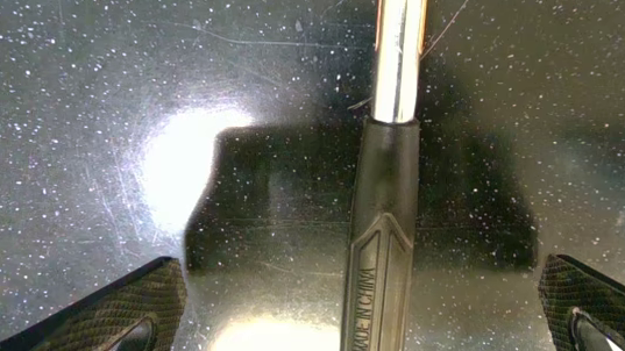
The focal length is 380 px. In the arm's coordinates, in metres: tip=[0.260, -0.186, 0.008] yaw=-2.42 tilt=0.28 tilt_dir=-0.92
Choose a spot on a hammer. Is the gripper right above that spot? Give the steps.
Hammer: pixel (386, 200)
Where the gripper would land: (364, 261)
Offset right in the picture ≈ 0.004 m
Offset up in the picture ≈ 0.022 m
Picture right, in the arm's axes = (cos(yaw), sin(yaw)) = (cos(-2.42), sin(-2.42)) = (-0.751, -0.661)
Picture up, in the arm's axes = (-sin(yaw), cos(yaw)) = (0.661, -0.751)
Move = offset right · picture right + offset up · picture up = 0.004 · (-0.751, -0.661) + 0.022 · (0.661, -0.751) = (0.012, -0.019) m
Target = tip + move = (0.260, -0.186) + (0.012, -0.019) = (0.272, -0.205) m
Length of the move = √(0.012² + (-0.019)²) = 0.022 m
Lined up (within 0.02 m)? 0.022 ≥ 0.02, so no
